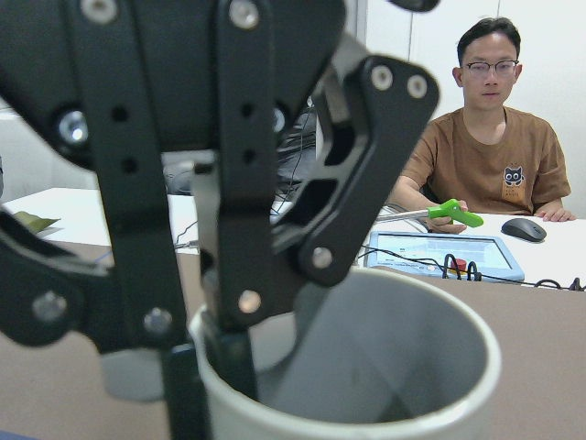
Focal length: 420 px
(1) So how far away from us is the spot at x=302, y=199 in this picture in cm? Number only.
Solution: 12.3
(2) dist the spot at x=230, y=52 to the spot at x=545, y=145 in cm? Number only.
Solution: 155.5
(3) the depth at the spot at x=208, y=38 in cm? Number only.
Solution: 8.1
